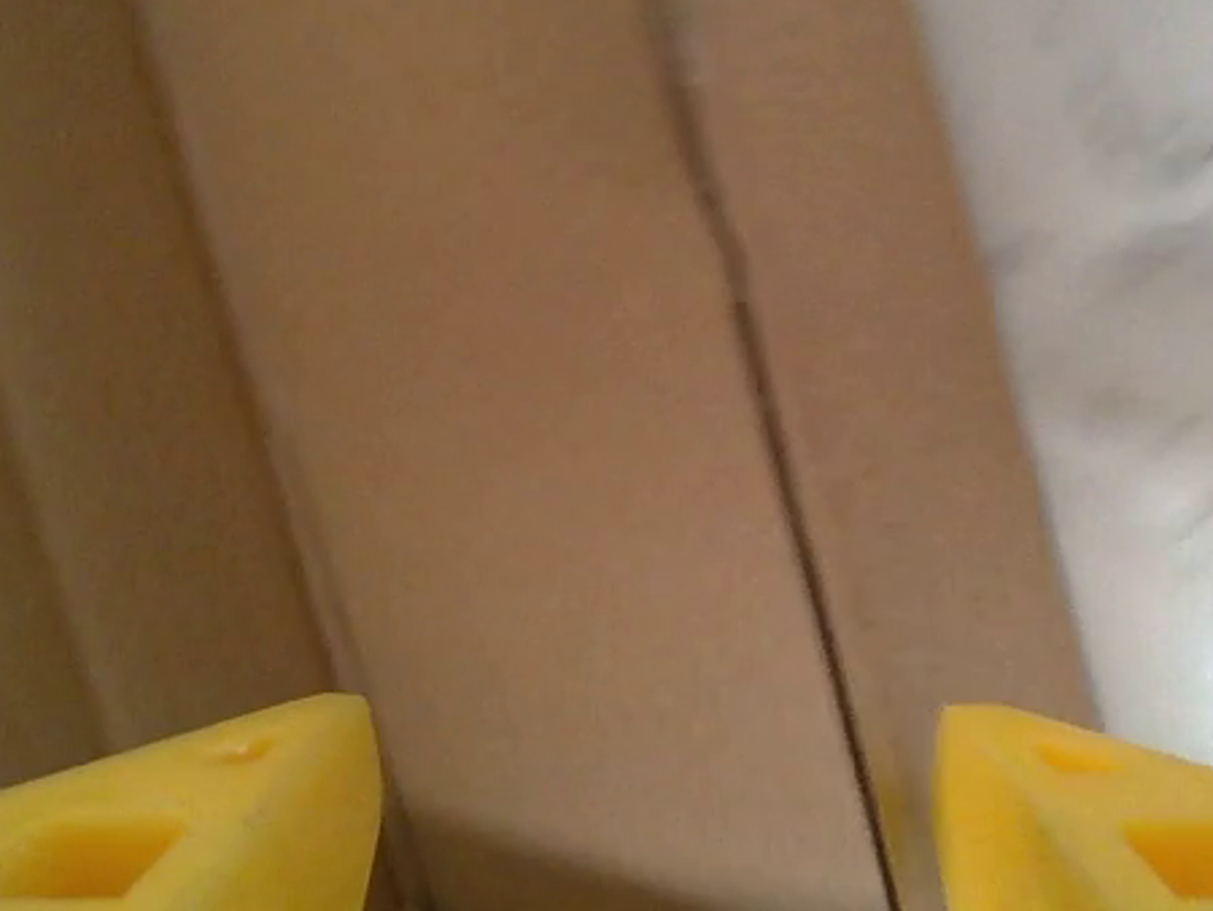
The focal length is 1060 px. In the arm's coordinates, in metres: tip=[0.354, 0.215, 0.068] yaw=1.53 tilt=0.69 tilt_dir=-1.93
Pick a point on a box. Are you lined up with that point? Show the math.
Box: pixel (384, 254)
Spot straight below the gripper: (925, 547)
Error right in the image ≈ -0.103 m
Error up in the image ≈ 0.029 m
Image right, in the arm's axes = (cos(yaw), sin(yaw)) = (cos(1.53), sin(1.53)) = (0.041, 0.999)
Image up, in the arm's axes = (-sin(yaw), cos(yaw)) = (-0.999, 0.041)
Move = error right × image right + error up × image up = -0.103 × (0.041, 0.999) + 0.029 × (-0.999, 0.041) = (-0.033, -0.102) m
New position = tip + move = (0.354, 0.215) + (-0.033, -0.102) = (0.321, 0.113) m
Length of the move = √((-0.033)² + (-0.102)²) = 0.107 m
Lined up (within 0.02 m)? 0.107 ≥ 0.02, so no
